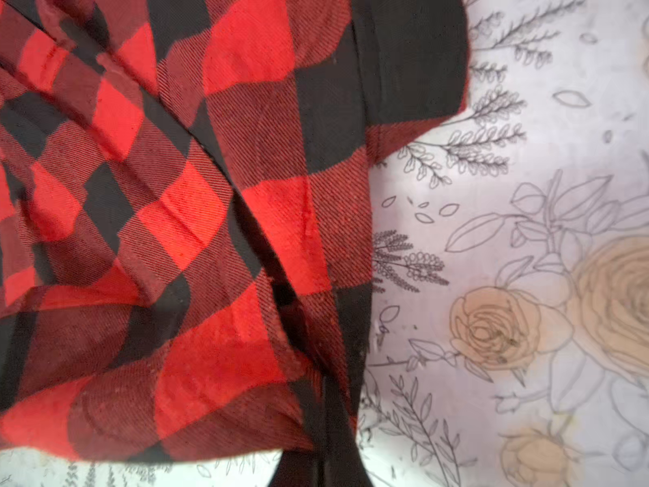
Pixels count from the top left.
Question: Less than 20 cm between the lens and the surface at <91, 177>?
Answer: yes

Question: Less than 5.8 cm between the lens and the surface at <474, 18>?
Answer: no

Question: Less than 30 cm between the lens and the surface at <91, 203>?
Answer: yes

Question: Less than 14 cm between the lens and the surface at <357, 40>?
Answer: yes

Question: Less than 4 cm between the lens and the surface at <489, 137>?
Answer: no

